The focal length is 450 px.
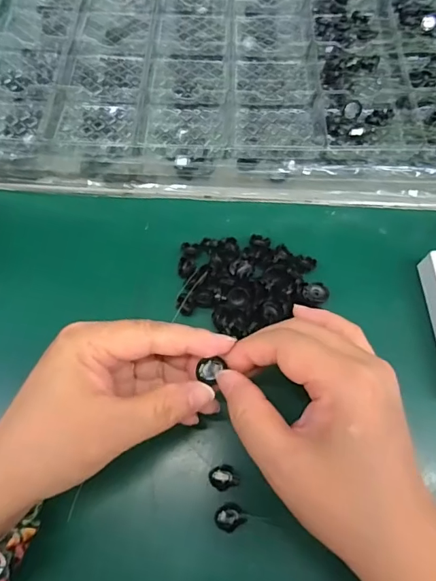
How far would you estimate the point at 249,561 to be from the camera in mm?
282

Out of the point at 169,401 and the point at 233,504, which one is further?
the point at 233,504

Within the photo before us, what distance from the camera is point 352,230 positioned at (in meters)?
0.351

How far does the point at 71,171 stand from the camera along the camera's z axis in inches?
14.64

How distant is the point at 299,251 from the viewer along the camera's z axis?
347mm

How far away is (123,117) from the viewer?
1.156 ft

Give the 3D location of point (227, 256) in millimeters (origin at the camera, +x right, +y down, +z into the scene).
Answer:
(7, -28, 342)

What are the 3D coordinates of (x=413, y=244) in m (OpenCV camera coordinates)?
(0.151, -0.037, 0.347)

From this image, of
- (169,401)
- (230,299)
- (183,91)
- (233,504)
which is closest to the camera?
(169,401)

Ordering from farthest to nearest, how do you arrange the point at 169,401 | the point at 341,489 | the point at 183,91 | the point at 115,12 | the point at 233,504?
1. the point at 115,12
2. the point at 183,91
3. the point at 233,504
4. the point at 169,401
5. the point at 341,489

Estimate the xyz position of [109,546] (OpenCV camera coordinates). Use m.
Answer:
(-0.066, 0.151, 0.288)

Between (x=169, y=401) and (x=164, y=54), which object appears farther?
(x=164, y=54)

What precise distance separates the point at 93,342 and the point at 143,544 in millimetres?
146

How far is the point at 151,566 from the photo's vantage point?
28.5 cm

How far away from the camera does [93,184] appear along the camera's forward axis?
14.52 inches

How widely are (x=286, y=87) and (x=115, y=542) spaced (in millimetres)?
353

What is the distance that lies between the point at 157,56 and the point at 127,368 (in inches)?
11.06

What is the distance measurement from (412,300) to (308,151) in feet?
0.438

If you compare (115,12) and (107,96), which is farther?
(115,12)

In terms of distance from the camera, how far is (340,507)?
195 mm

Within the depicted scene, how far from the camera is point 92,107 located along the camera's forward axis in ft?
1.160

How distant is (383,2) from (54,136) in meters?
0.322

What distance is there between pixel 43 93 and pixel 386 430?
34.8cm
